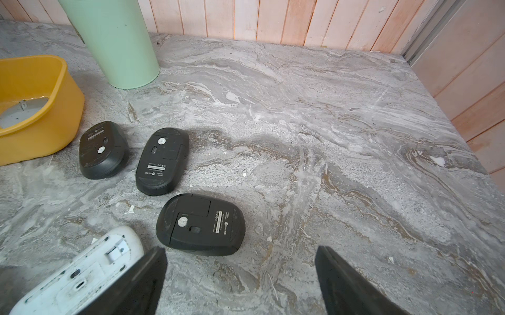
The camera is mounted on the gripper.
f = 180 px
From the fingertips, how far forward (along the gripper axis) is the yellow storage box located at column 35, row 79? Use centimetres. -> 26.1 cm
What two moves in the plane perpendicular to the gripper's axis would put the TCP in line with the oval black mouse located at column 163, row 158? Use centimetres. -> 10.7 cm to the left, then 2.1 cm down
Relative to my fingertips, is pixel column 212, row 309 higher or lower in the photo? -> lower
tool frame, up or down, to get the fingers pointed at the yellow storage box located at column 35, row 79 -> up
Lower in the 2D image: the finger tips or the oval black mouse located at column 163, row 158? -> the finger tips
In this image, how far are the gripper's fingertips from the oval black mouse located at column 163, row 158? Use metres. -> 0.183 m
